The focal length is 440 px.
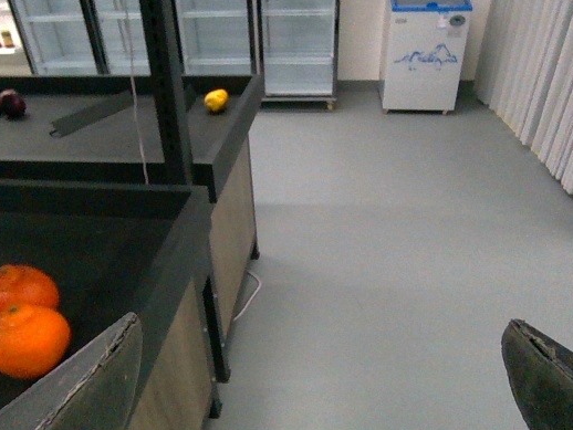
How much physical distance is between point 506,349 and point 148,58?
0.827m

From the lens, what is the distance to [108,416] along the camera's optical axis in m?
0.083

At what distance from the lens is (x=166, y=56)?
796mm

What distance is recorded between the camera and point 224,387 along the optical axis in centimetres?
139.8

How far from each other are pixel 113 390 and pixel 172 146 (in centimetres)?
83.6

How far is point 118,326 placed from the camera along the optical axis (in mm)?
89

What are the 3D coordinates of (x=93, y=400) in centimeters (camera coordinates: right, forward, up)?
(-3.5, 7.7, -3.3)

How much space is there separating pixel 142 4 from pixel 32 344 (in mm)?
569

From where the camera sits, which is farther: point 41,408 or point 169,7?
point 169,7

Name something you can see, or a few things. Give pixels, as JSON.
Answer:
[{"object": "chest freezer", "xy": [424, 45]}, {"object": "small yellow fruit", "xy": [216, 100]}]

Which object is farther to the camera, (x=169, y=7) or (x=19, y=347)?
(x=169, y=7)

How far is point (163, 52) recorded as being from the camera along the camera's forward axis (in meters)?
0.792

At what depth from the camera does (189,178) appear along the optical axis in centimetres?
91.1

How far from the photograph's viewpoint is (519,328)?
0.094 m

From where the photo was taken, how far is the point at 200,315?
1.046 metres

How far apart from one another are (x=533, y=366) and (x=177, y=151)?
851mm

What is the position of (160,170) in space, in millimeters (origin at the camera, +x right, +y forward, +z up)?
(-259, 912, 91)

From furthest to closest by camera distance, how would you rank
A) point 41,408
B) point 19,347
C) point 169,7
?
point 169,7 > point 19,347 > point 41,408
